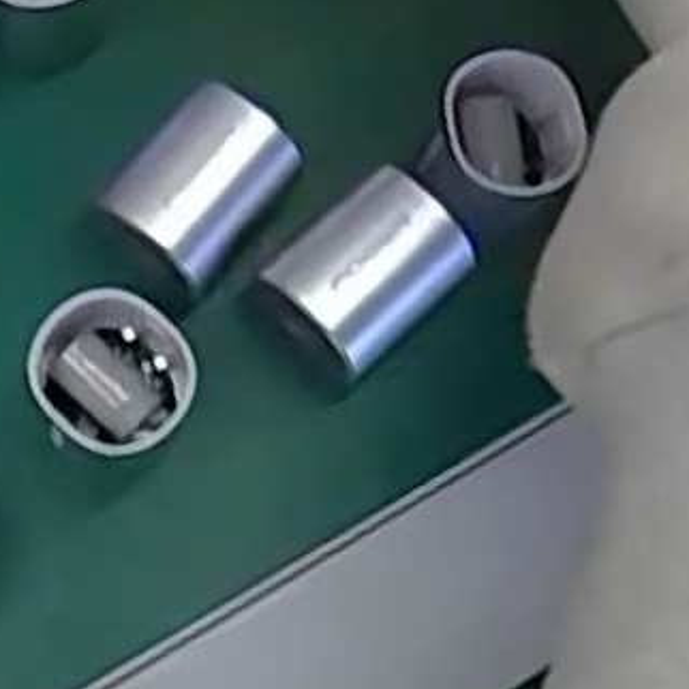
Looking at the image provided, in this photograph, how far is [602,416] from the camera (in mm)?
231

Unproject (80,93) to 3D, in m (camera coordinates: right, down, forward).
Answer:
(-0.059, -0.056, 0.343)

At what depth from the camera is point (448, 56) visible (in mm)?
351

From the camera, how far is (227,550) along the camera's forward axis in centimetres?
32.6

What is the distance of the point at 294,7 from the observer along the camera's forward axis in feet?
1.145

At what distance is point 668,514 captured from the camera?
0.202 meters

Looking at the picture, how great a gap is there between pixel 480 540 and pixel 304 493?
1.45 inches

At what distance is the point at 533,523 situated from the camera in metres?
0.327

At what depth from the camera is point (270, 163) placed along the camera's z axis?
316 millimetres

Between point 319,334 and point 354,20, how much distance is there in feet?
0.270

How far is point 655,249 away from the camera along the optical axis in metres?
0.208

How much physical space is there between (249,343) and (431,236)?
0.046 meters

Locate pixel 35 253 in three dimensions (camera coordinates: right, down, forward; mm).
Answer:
(-67, -19, 331)

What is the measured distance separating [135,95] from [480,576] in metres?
0.128

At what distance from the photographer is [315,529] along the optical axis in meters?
0.328

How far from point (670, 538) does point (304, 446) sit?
0.463ft

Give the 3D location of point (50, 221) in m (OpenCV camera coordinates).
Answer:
(-0.064, -0.027, 0.334)
